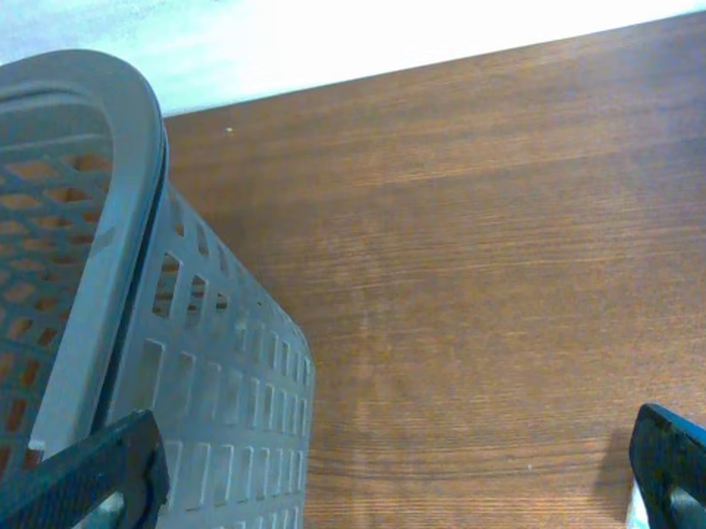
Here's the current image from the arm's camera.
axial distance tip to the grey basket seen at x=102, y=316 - 4.9cm
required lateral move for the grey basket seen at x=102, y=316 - left
